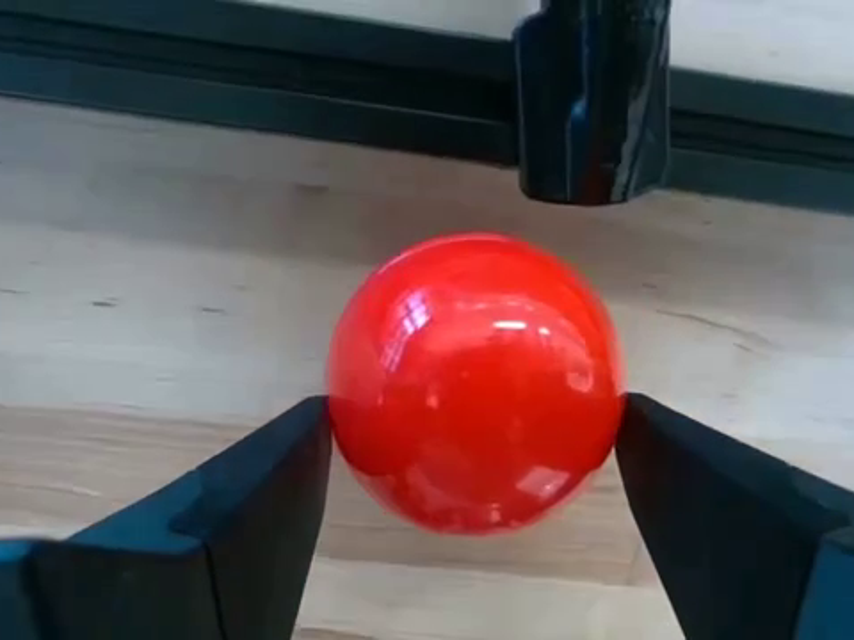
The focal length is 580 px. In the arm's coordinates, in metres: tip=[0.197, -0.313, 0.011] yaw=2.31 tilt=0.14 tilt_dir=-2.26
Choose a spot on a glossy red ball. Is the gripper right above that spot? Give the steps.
Glossy red ball: pixel (475, 381)
Spot straight below the gripper: (479, 421)
Gap right in the image ≈ -0.002 m
Gap up in the image ≈ 0.013 m
Image right, in the arm's axes = (cos(yaw), sin(yaw)) = (cos(2.31), sin(2.31)) = (-0.674, 0.739)
Image up, in the arm's axes = (-sin(yaw), cos(yaw)) = (-0.739, -0.674)
Move = gap right · image right + gap up · image up = -0.002 · (-0.674, 0.739) + 0.013 · (-0.739, -0.674) = (-0.008, -0.010) m
Goal = tip + move = (0.197, -0.313) + (-0.008, -0.010) = (0.189, -0.323) m
Distance to move = √((-0.008)² + (-0.010)²) = 0.013 m
Lined up (within 0.02 m)? 0.013 < 0.02, so yes
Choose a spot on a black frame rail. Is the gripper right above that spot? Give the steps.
Black frame rail: pixel (290, 89)
Spot straight below the gripper: (479, 421)
Gap right in the image ≈ -0.032 m
Gap up in the image ≈ 0.058 m
Image right, in the arm's axes = (cos(yaw), sin(yaw)) = (cos(2.31), sin(2.31)) = (-0.674, 0.739)
Image up, in the arm's axes = (-sin(yaw), cos(yaw)) = (-0.739, -0.674)
Move = gap right · image right + gap up · image up = -0.032 · (-0.674, 0.739) + 0.058 · (-0.739, -0.674) = (-0.021, -0.063) m
Goal = tip + move = (0.197, -0.313) + (-0.021, -0.063) = (0.176, -0.376) m
Distance to move = √((-0.021)² + (-0.063)²) = 0.066 m
Lined up (within 0.02 m)? 0.066 ≥ 0.02, so no
